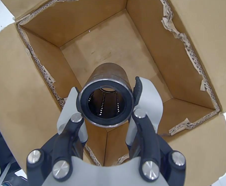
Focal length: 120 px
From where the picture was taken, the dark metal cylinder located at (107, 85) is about 9.7 cm away.
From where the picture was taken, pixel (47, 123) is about 19.3 cm away.
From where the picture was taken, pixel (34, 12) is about 17.9 cm away.
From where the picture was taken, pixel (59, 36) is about 27.8 cm away.
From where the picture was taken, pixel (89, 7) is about 23.5 cm away.
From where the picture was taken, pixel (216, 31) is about 16.6 cm away.
